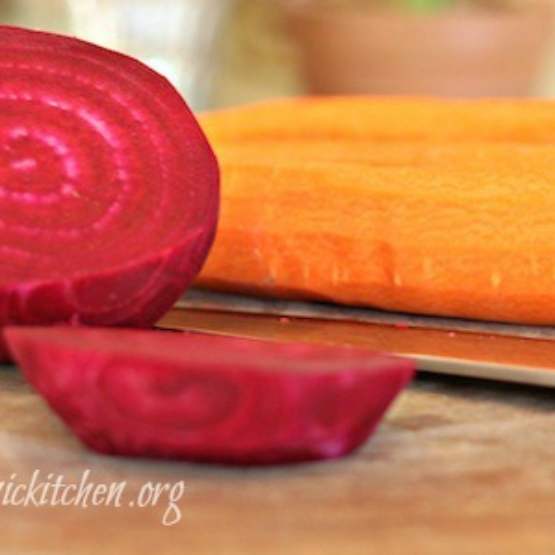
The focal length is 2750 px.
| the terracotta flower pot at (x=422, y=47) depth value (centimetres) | 81.1 |
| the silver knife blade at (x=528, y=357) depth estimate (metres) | 0.479 |
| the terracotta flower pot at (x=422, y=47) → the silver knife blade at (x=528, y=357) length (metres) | 0.338 |
